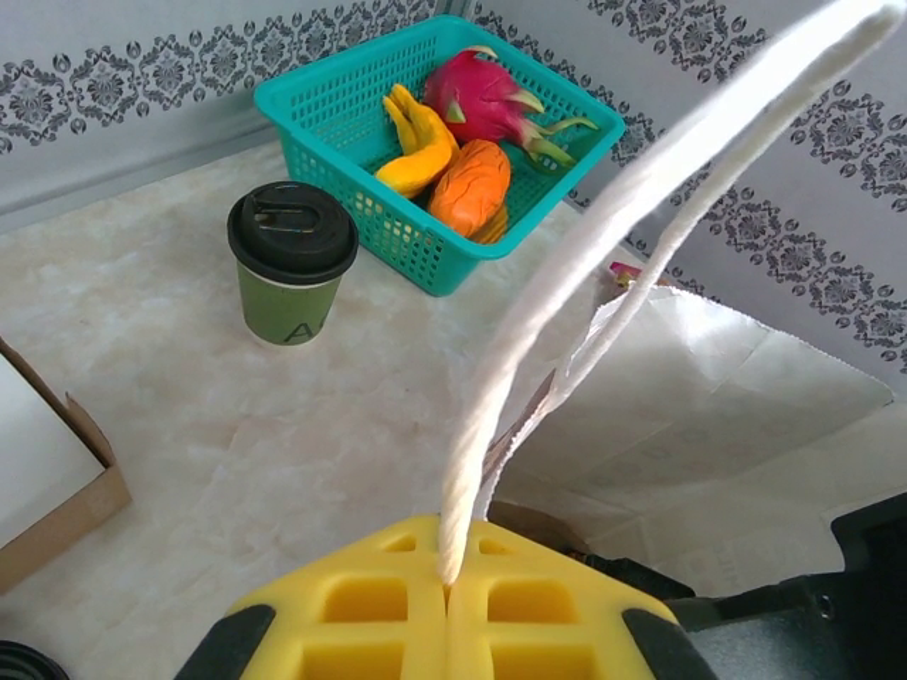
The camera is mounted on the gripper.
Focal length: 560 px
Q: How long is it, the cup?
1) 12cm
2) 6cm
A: 1)
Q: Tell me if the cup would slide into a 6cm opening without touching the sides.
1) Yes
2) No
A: 2)
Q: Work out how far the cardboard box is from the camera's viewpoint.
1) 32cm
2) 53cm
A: 1)
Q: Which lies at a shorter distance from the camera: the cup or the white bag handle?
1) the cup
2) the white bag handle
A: 2)
